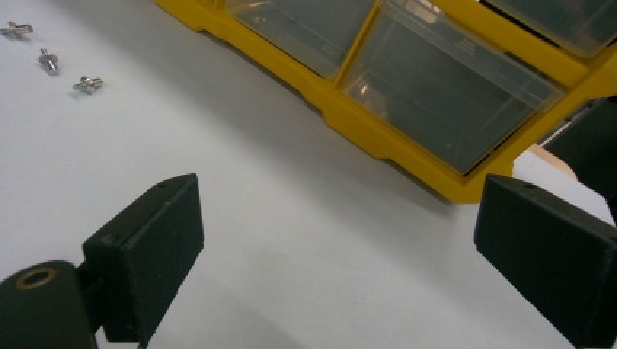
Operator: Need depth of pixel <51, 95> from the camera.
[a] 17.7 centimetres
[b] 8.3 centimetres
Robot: [a] 17.7 centimetres
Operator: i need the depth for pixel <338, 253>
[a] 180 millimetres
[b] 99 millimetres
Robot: [a] 180 millimetres
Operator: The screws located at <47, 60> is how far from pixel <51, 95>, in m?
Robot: 0.026 metres.
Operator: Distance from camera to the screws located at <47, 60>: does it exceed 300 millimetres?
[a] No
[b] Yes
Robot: [a] No
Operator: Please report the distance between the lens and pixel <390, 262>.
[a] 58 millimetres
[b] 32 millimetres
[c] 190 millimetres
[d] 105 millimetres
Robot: [c] 190 millimetres
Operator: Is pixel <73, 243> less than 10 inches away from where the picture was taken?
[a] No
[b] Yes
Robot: [b] Yes
